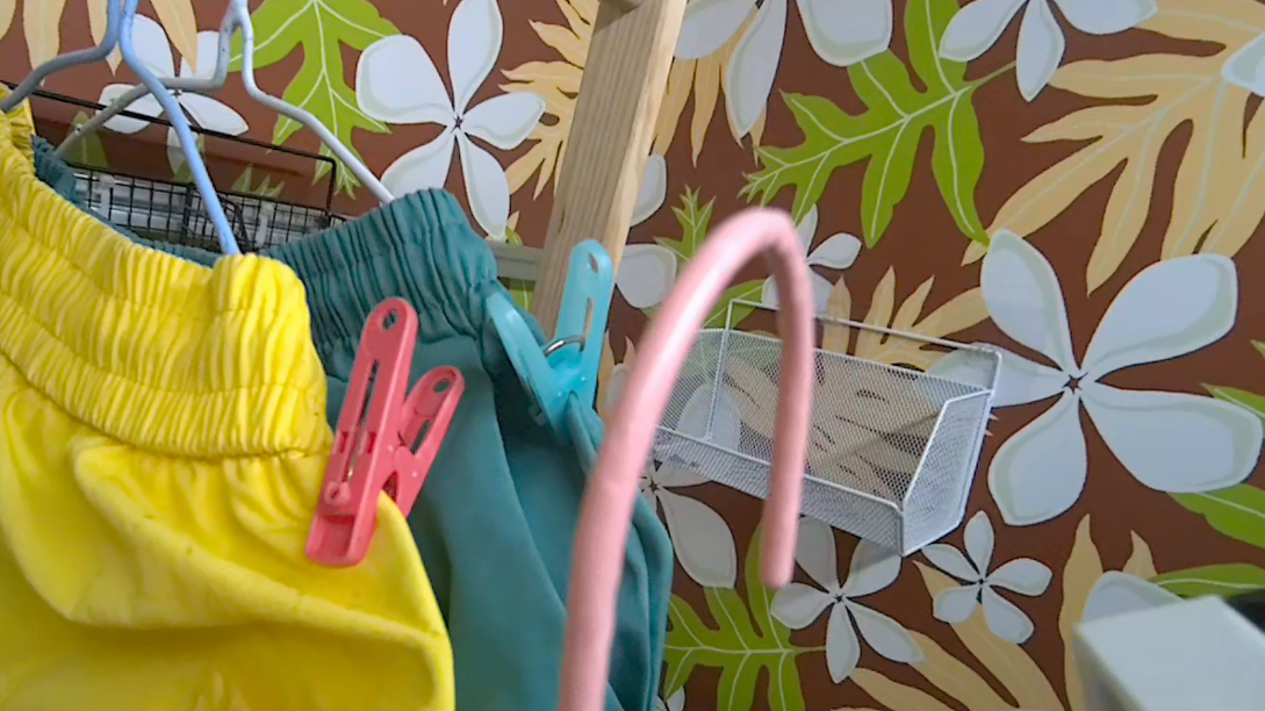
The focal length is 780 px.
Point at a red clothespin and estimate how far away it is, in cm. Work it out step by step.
Location: (393, 423)
Endpoints: (336, 424), (436, 452)
Size in the image = √((436 − 336)² + (452 − 424)²) = 104 px
True size ≈ 2.2 cm
Distance from the camera = focal length × true size / size in the image = 780 × 2.2 / 104 = 16.5 cm
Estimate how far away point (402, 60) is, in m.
0.678
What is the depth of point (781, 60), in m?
0.765
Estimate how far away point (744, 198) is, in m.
0.799
